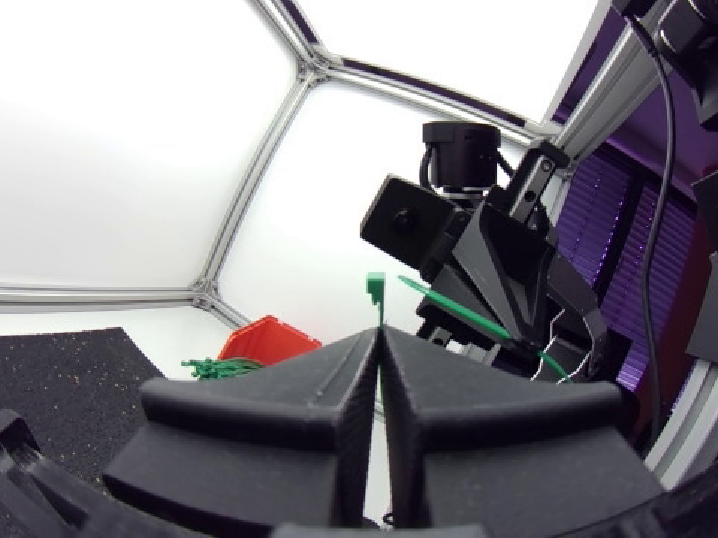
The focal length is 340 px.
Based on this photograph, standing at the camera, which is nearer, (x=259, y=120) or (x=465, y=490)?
(x=465, y=490)

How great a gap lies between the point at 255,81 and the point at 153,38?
33.7 cm

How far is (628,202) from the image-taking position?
77.90 inches

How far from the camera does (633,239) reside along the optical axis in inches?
77.42

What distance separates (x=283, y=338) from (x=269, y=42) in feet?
2.39

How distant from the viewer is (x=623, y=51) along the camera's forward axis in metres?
0.27

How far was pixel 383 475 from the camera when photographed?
544mm

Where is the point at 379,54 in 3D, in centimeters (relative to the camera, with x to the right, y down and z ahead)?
(4.2, -50.8, 69.0)

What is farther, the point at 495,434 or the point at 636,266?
the point at 636,266

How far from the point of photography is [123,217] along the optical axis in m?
0.59

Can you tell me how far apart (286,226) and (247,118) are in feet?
1.01

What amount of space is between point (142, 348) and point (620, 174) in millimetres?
3091

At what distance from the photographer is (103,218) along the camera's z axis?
54.7 centimetres

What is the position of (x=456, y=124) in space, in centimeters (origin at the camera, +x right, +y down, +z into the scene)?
(7.8, -11.6, 24.7)

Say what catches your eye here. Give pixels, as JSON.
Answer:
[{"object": "tie", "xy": [377, 284]}]

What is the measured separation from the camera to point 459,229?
0.611 feet

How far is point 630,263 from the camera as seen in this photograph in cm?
197.8

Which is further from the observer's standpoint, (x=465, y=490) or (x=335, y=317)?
(x=335, y=317)
